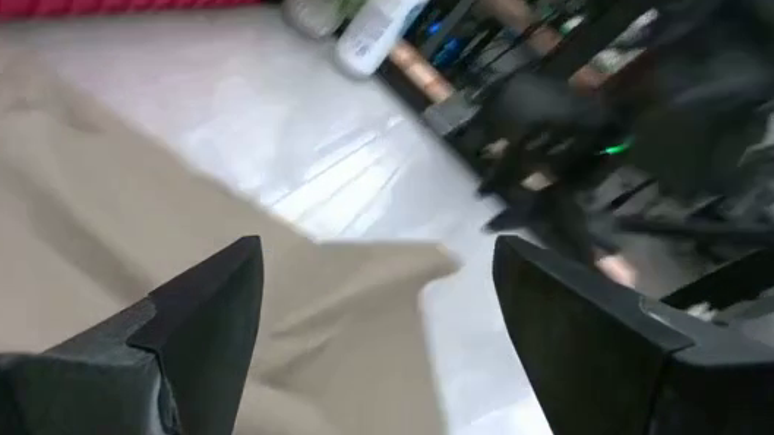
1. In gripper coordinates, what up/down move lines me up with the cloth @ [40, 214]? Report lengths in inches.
3.4 in down.
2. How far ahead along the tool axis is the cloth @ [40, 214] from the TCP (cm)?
21.3 cm.
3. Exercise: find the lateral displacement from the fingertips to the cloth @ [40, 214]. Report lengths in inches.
8.8 in to the left.
